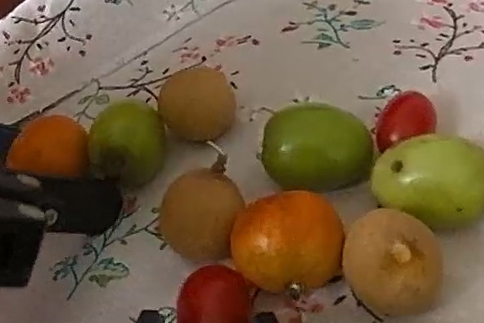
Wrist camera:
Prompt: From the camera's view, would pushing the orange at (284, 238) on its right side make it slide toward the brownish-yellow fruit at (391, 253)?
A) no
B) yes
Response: A) no

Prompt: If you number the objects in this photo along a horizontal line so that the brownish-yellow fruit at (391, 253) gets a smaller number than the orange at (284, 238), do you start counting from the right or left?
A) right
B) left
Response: A) right

